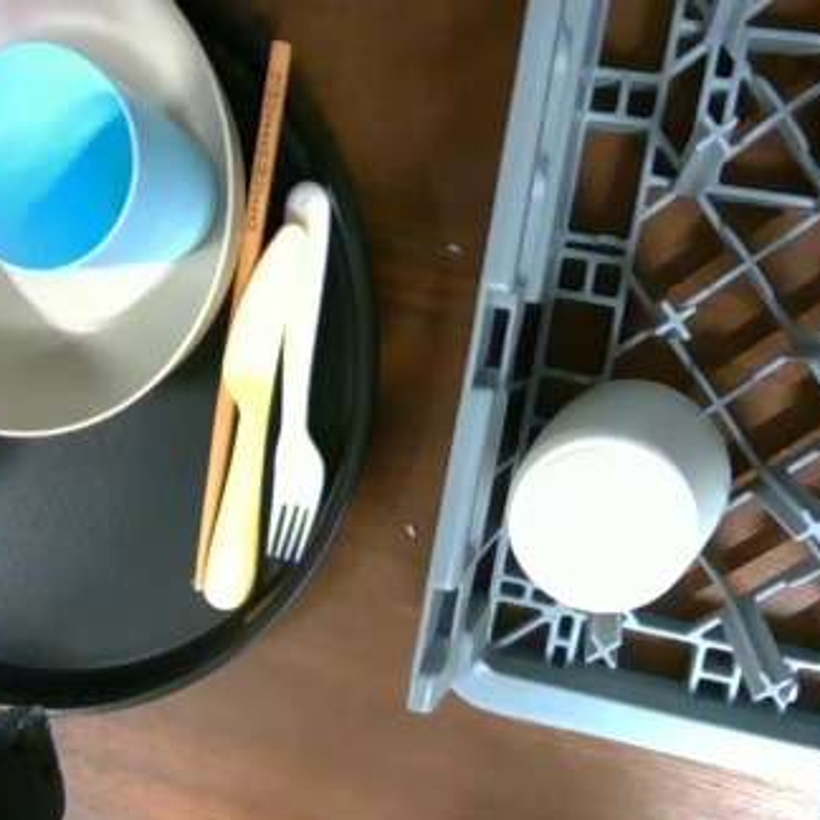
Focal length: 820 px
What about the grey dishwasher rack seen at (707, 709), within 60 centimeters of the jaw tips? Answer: Yes
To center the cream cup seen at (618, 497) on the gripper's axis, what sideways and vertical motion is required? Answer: The sideways and vertical offset from the gripper's axis to the cream cup seen at (618, 497) is 4.9 centimeters right and 3.9 centimeters down.
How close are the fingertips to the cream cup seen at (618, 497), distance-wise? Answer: I'd put it at 15.3 centimeters.
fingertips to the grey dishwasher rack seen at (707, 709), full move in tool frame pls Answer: Go 10.5 centimeters right, 16.2 centimeters down and 18.9 centimeters forward.
